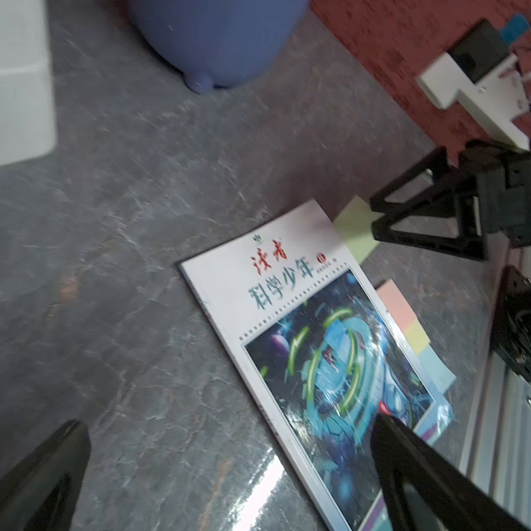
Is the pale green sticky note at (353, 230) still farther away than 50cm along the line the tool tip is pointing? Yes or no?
no
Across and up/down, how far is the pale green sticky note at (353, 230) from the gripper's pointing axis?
It's 161mm right and 52mm down in the gripper's frame.
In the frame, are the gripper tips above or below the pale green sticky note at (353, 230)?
In the frame, the gripper tips are below the pale green sticky note at (353, 230).
